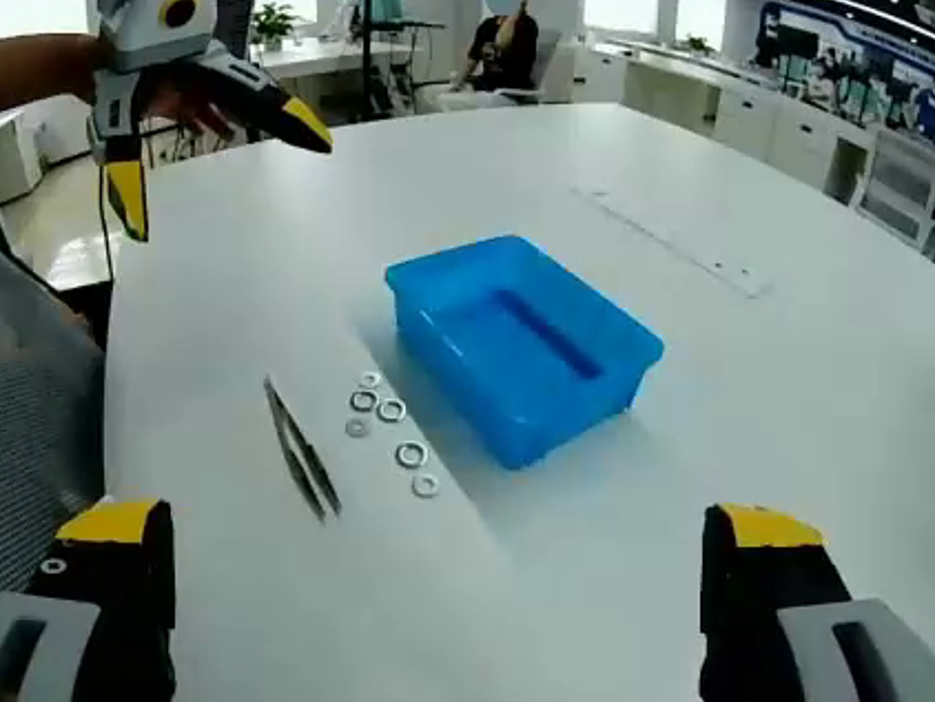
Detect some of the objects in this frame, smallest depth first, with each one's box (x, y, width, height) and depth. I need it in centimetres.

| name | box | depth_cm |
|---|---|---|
| metal tweezers | [264, 376, 77, 147] | 24.9 |
| metal washer | [394, 441, 34, 28] | 26.8 |
| blue plastic bin | [386, 237, 276, 232] | 34.4 |
| white cabinet | [713, 91, 60, 71] | 209.0 |
| green potted plant | [253, 2, 46, 49] | 262.7 |
| black monitor | [778, 24, 42, 36] | 297.3 |
| white cabinet | [572, 49, 55, 53] | 304.3 |

